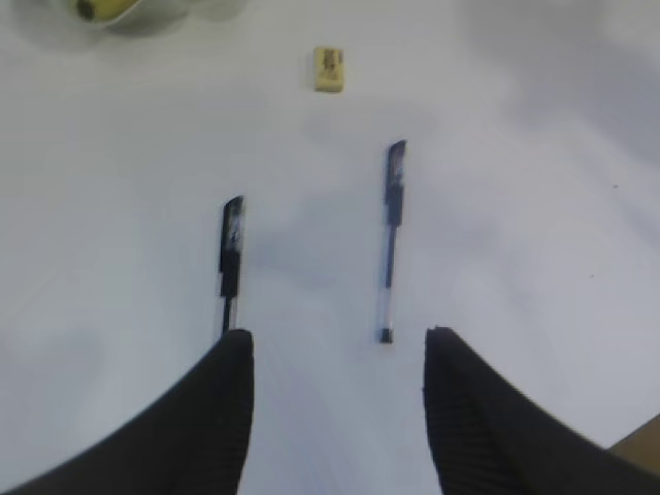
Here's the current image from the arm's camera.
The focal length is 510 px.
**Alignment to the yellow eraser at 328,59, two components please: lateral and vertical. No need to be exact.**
left: 1cm and up: 6cm

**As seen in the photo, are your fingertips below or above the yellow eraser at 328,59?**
below

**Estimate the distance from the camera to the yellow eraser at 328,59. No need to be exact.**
39cm

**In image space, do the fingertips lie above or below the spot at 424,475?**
above

